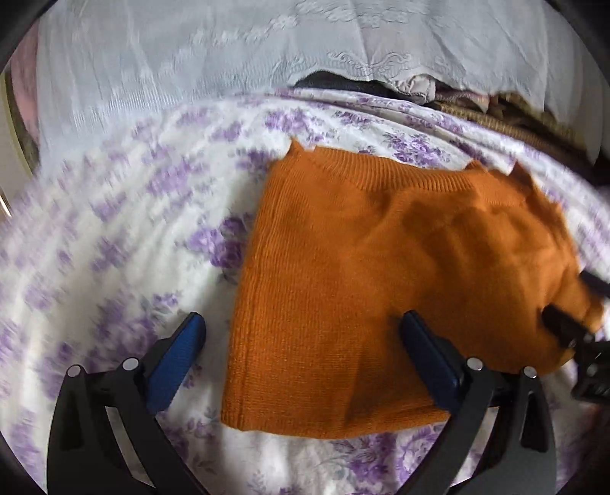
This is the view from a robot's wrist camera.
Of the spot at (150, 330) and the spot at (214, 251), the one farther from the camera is the spot at (214, 251).
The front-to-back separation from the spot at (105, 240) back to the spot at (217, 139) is 8.7 cm.
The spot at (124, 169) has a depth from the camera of 22.8 cm.
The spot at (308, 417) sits 7.5 cm from the camera.
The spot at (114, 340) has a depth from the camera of 9.3 cm.
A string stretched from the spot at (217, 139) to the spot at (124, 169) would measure 13.6 cm.
